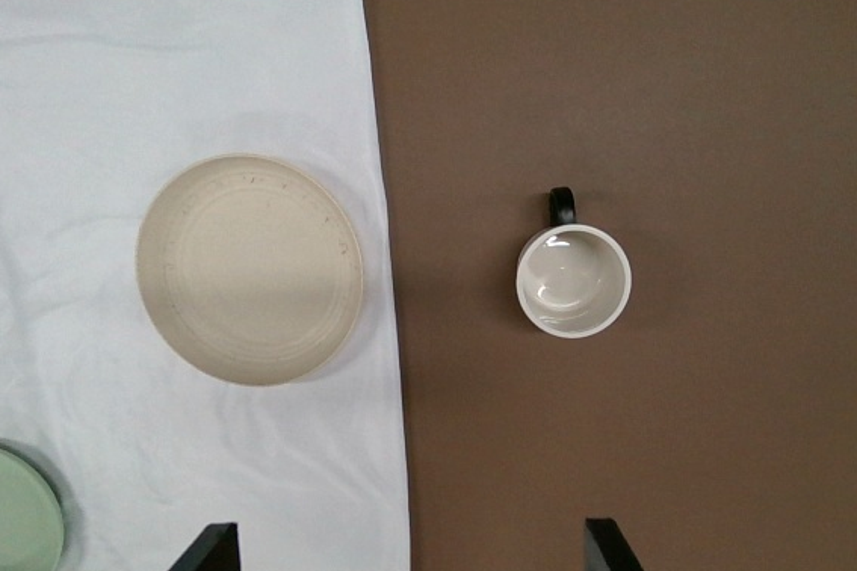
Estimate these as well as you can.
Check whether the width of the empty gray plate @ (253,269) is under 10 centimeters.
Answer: no
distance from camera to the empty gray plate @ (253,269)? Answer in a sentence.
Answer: As far as I can tell, the empty gray plate @ (253,269) is 58 centimeters from the camera.
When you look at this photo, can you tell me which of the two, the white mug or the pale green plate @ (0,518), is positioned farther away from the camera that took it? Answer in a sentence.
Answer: Between the white mug and the pale green plate @ (0,518), the more distant from the lens is the pale green plate.
